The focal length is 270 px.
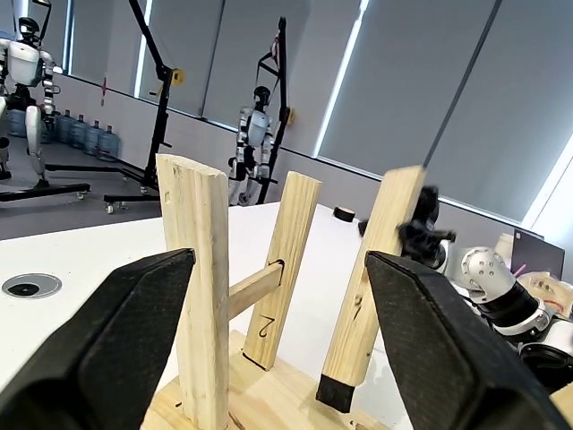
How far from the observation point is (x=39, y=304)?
1.066 ft

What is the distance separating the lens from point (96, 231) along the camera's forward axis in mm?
519

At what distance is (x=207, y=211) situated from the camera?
14.0cm

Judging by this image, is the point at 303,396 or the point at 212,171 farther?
the point at 303,396

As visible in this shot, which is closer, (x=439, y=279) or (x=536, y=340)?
(x=439, y=279)

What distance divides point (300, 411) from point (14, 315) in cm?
32.8

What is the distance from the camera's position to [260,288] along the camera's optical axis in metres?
0.26

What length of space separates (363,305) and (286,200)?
0.13 m

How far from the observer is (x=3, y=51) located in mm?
1957

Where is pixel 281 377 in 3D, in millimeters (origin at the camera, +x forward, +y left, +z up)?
(306, 5, -159)

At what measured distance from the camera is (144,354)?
0.07 metres

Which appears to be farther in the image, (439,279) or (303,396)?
(303,396)

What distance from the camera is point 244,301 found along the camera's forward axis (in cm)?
23.9

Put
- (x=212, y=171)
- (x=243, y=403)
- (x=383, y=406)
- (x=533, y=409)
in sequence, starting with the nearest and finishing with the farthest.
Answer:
1. (x=533, y=409)
2. (x=212, y=171)
3. (x=243, y=403)
4. (x=383, y=406)

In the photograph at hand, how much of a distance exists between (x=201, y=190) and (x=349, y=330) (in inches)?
7.94

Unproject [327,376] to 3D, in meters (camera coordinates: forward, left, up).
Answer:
(0.279, -0.042, -0.145)

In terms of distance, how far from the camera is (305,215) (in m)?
0.28

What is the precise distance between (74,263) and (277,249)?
334mm

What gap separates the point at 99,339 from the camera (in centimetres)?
5.3

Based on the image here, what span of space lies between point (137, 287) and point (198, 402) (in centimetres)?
19.9

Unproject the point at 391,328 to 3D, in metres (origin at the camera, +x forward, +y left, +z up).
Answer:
(0.080, -0.031, -0.027)

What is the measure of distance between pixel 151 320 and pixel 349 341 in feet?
0.76

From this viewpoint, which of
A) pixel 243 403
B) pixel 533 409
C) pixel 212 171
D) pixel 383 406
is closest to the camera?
pixel 533 409
